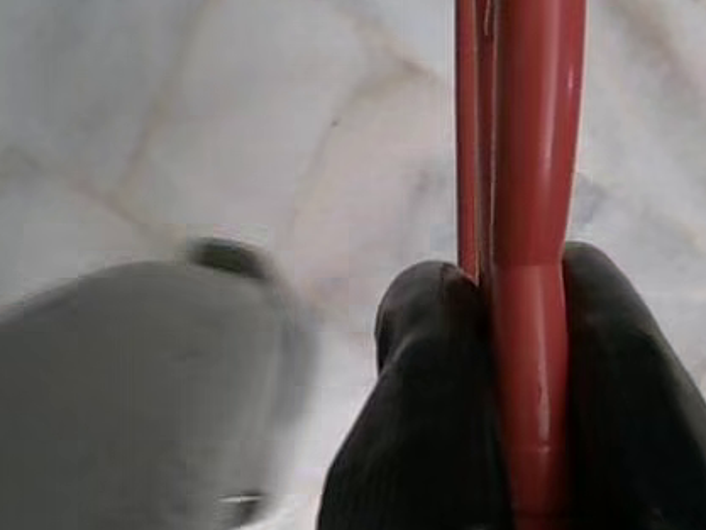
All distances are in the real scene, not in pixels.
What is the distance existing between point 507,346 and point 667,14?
67.3 centimetres

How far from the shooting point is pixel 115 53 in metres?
0.61

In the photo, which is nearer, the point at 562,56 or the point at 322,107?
the point at 562,56

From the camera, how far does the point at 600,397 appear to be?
0.202 ft

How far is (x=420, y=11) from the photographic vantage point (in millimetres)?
612

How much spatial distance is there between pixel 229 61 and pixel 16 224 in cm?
23.4

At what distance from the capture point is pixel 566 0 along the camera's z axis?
0.07m

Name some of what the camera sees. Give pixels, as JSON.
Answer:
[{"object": "red hanger", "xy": [525, 102]}]

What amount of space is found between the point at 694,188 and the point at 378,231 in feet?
1.02

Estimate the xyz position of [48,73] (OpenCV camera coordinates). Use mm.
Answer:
(-260, -163, 605)

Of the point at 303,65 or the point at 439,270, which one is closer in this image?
the point at 439,270

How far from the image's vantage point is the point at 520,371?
0.07 m

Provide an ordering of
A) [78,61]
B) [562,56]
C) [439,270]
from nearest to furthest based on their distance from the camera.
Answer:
[562,56]
[439,270]
[78,61]

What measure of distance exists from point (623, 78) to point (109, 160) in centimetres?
47.5

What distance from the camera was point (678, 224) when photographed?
2.100 ft

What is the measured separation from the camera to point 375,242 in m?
0.62

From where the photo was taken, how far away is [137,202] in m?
0.61

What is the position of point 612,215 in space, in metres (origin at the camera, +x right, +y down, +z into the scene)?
(0.248, -0.047, 0.636)
